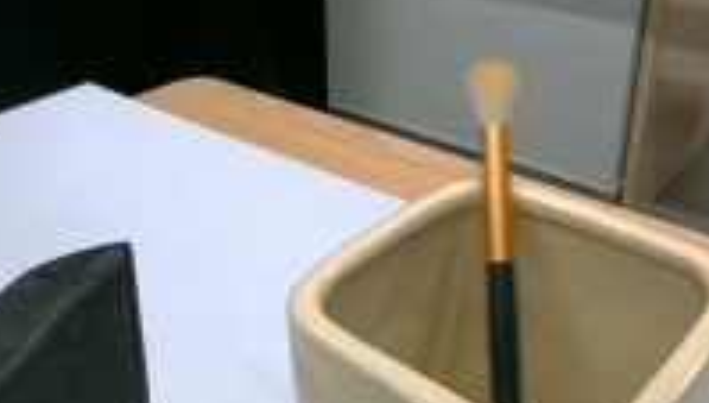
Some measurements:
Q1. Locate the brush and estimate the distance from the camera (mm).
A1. (x=497, y=269), 183 mm

